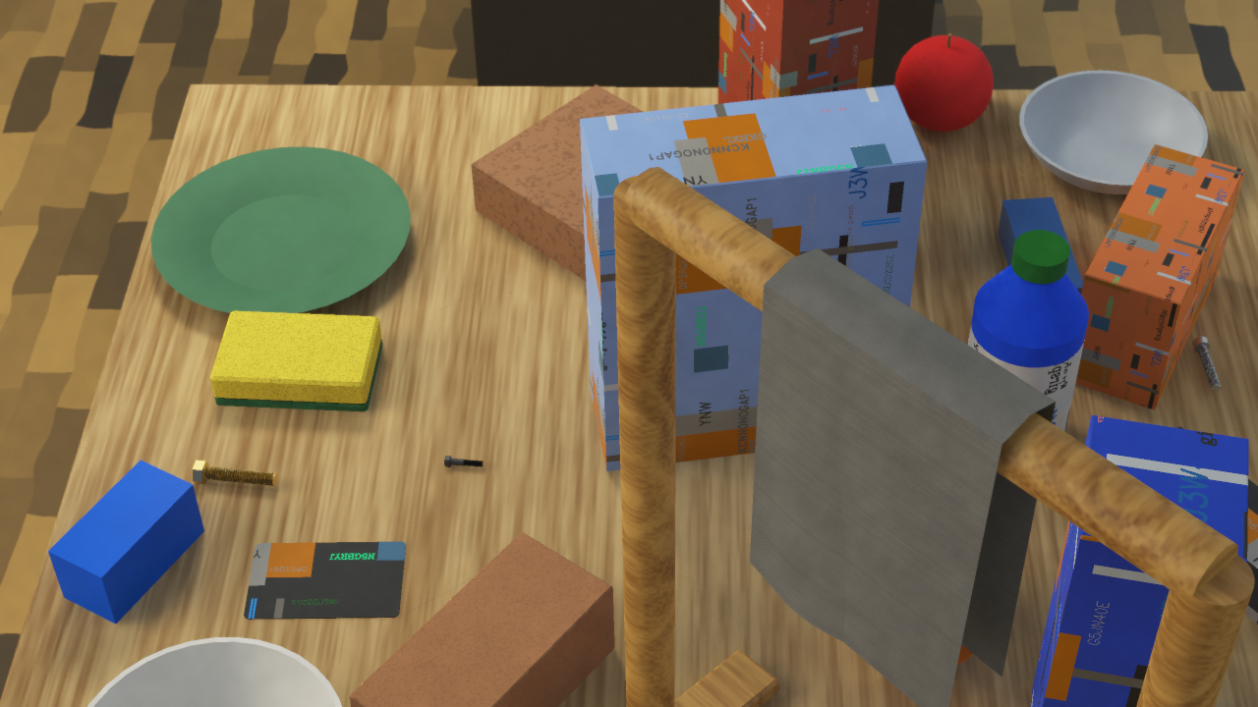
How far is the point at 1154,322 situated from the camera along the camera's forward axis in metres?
1.154

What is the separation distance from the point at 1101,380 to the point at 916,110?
0.261 m

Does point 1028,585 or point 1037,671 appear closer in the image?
point 1037,671

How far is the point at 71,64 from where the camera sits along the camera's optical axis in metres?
2.915

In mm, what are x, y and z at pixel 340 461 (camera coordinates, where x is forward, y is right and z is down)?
(1178, -171, 64)

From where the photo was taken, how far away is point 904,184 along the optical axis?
41.21 inches

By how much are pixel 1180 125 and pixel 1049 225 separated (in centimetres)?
15.8

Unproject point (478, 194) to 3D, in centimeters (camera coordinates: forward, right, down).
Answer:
(132.5, -10.1, -10.6)

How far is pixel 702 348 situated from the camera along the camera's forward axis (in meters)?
1.109

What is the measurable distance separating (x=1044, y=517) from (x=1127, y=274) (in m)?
0.151

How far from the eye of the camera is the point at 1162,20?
2.956 m

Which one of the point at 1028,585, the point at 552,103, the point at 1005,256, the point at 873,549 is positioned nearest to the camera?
the point at 873,549

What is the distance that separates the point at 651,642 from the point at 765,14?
483mm

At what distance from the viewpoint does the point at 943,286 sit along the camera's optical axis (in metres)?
1.280

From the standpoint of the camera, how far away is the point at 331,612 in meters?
1.096

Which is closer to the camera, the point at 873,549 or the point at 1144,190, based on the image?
the point at 873,549

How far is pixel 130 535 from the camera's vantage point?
1.086m
